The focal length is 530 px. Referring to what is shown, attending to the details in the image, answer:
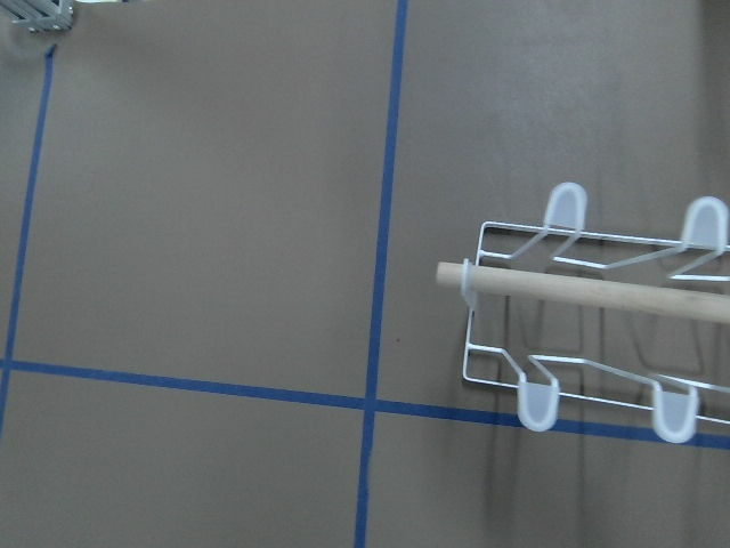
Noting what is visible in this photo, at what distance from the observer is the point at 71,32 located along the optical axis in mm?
584

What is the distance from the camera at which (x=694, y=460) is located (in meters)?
0.390

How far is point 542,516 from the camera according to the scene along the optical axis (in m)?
0.409

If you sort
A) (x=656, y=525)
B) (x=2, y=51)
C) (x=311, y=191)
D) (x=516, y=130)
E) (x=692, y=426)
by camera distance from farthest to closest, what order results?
(x=2, y=51) → (x=311, y=191) → (x=516, y=130) → (x=656, y=525) → (x=692, y=426)

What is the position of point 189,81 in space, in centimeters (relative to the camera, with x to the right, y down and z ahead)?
(-18.1, -19.6, 54.1)

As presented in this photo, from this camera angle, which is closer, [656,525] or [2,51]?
[656,525]

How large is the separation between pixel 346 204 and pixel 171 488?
30.7 centimetres

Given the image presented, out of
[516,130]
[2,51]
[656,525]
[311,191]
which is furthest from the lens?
[2,51]

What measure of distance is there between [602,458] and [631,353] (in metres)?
0.084

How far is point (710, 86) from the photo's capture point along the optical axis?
1.380 ft

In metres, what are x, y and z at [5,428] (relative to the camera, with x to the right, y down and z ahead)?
(-0.373, 0.161, 0.541)

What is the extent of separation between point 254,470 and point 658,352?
350 millimetres

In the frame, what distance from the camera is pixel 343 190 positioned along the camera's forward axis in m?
0.485

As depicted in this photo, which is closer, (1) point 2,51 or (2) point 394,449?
(2) point 394,449

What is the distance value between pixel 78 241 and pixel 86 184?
0.061m

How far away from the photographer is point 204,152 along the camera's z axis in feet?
1.727

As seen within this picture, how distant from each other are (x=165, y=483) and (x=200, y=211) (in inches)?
10.17

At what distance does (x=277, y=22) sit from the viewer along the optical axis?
525 millimetres

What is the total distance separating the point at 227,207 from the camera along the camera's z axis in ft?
1.680

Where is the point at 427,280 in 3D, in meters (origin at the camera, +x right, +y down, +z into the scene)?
(0.052, 0.007, 0.455)

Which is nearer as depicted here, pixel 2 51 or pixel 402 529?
pixel 402 529

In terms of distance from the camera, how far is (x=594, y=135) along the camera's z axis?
0.437m

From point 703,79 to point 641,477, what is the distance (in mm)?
317
